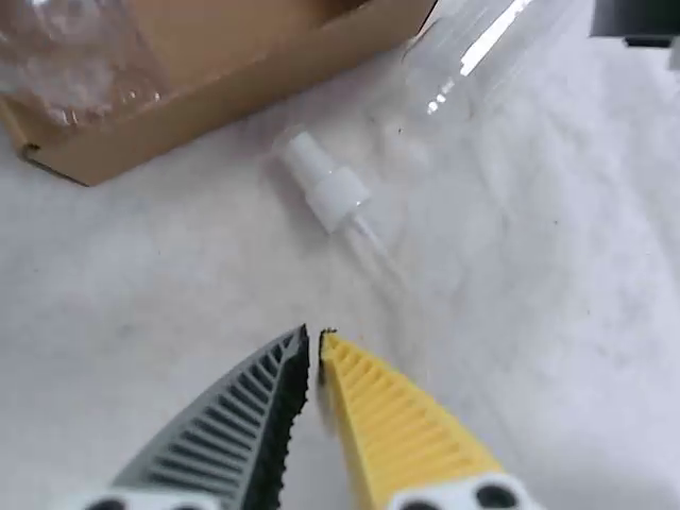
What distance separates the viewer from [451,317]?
8.07 inches

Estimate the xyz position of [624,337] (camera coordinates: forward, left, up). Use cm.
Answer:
(21.5, -12.7, -3.6)

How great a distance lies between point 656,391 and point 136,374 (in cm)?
22.2

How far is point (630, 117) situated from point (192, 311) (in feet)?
0.708

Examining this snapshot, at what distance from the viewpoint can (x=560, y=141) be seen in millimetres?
219

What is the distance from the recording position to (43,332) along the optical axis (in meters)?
0.185

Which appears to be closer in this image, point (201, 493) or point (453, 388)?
point (201, 493)

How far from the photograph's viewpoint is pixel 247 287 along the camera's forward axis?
0.195 metres

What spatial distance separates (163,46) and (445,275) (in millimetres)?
152

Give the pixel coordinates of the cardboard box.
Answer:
[213,101]

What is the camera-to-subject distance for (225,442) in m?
0.089

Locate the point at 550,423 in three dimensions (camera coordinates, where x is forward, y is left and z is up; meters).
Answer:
(0.207, -0.091, -0.072)

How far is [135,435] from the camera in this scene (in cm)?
18.6

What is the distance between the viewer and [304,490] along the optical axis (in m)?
0.191

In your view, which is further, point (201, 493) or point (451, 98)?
point (451, 98)

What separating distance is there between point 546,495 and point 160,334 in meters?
0.175

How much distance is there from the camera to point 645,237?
0.723 feet
